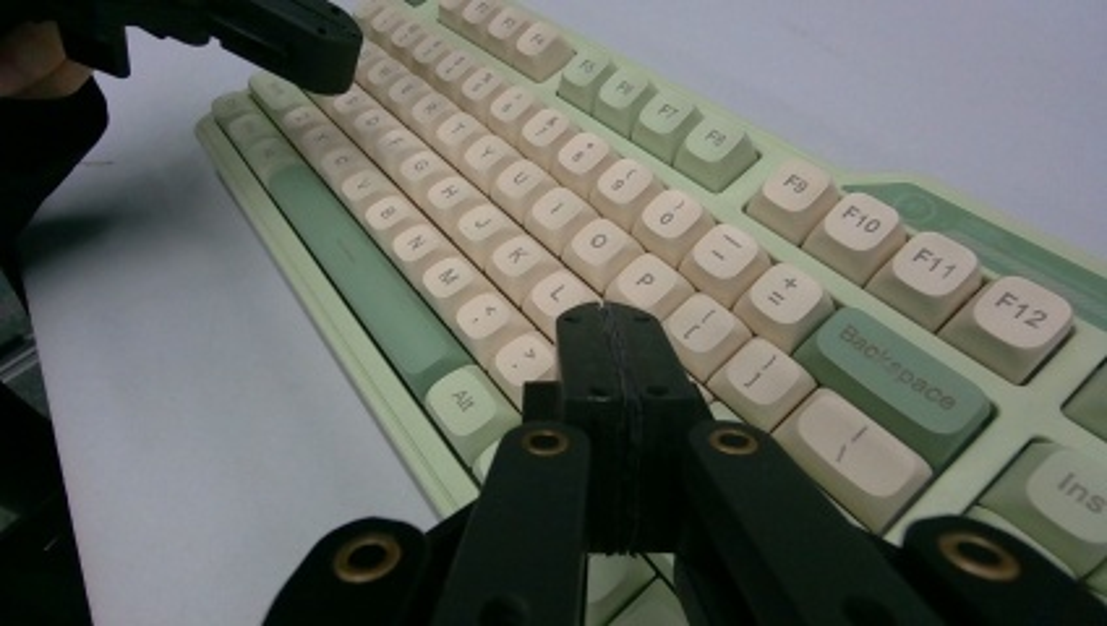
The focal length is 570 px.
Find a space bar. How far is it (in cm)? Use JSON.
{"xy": [424, 353], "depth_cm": 15.1}
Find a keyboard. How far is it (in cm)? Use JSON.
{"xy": [518, 183], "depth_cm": 17.5}
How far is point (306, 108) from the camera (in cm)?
22.6
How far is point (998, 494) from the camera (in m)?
0.11
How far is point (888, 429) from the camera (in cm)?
11.7
